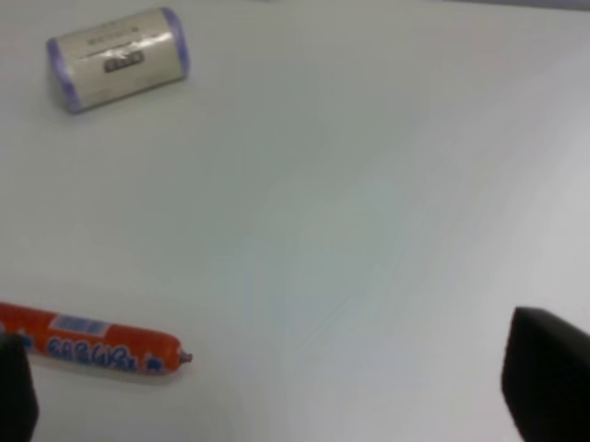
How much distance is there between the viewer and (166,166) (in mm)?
476

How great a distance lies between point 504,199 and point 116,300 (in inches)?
11.93

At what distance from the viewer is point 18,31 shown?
584 millimetres

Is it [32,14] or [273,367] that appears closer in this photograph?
[273,367]

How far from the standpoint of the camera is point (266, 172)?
468mm

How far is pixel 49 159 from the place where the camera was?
0.484 m

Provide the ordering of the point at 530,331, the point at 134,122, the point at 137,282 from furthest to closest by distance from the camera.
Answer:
the point at 134,122, the point at 137,282, the point at 530,331

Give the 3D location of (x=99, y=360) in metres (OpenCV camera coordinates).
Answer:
(-0.127, 0.080, 0.358)

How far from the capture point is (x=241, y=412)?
360mm

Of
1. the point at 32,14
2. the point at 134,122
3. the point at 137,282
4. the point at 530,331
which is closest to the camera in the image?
the point at 530,331

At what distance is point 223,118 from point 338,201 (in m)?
0.137

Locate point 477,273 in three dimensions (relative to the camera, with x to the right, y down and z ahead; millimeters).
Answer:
(127, 30, 409)

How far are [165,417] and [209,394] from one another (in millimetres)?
30

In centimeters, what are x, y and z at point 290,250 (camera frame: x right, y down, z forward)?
(-0.7, 1.4, 42.5)

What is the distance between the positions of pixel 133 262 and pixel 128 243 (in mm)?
18

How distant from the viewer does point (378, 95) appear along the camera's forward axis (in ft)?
1.687

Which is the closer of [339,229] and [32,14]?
[339,229]

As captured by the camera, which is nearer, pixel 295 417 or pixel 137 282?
pixel 295 417

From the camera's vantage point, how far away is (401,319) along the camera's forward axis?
0.391 meters

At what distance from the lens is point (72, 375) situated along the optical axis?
377mm

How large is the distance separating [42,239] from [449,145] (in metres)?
0.335

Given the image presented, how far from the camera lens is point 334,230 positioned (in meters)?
0.434

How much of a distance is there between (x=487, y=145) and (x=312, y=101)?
15.6 centimetres
